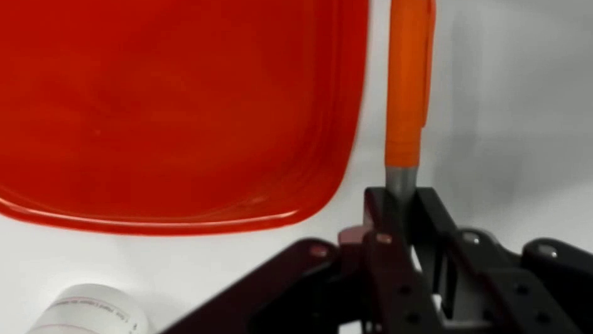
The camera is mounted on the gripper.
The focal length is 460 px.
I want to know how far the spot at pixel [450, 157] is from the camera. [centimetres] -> 26.6 centimetres
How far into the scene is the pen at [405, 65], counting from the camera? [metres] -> 0.146 metres
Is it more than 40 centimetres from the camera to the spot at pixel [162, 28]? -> no
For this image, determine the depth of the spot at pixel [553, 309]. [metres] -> 0.090 metres
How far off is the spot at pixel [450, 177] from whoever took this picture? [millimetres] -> 273 millimetres
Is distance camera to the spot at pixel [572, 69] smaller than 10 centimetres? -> no
